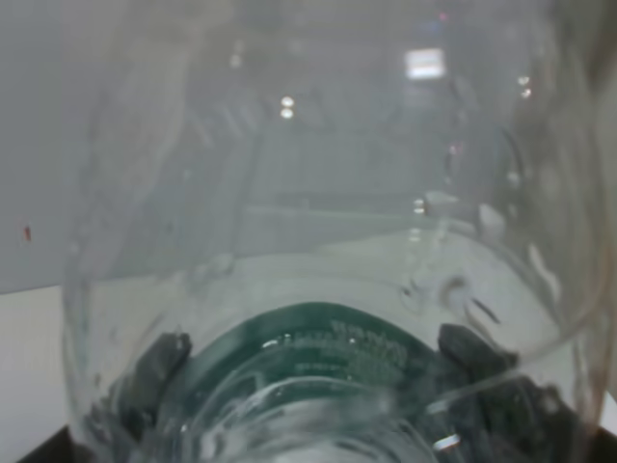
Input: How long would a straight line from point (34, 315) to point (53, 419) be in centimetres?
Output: approx. 7.0 centimeters
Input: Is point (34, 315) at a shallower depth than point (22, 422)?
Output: no
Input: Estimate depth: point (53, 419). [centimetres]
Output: approx. 27.0 centimeters
